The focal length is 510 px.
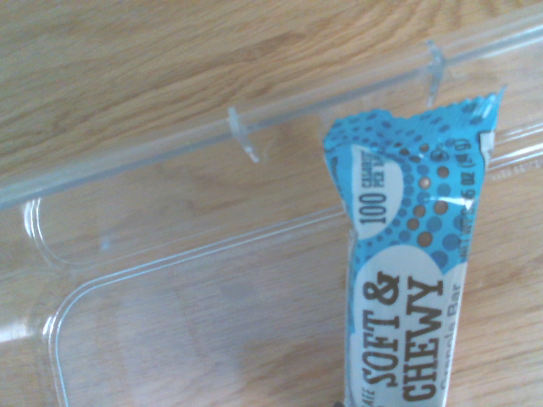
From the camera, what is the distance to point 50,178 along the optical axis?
19.8 cm

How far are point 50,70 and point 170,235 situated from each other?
8.1 centimetres

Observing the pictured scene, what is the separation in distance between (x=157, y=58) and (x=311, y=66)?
5.9 centimetres

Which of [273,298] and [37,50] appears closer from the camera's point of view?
[273,298]

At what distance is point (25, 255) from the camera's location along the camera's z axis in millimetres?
196

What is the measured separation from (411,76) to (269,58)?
0.170 ft

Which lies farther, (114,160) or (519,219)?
(114,160)

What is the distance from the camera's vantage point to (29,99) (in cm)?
20.2

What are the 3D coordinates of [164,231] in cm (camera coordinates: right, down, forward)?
(-4.0, 1.2, 19.0)

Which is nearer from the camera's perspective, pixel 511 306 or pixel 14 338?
pixel 511 306

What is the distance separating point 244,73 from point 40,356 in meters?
0.129

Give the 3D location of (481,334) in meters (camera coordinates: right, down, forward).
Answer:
(0.069, 0.045, 0.172)

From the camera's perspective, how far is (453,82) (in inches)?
7.14

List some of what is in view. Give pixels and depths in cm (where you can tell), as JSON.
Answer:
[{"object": "bar", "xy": [405, 281]}, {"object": "tub", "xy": [127, 182], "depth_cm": 19.4}]

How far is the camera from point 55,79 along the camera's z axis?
0.201 m

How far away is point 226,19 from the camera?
7.65 inches

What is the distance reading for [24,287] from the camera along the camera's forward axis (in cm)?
19.5

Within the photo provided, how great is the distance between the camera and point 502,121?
0.178 m
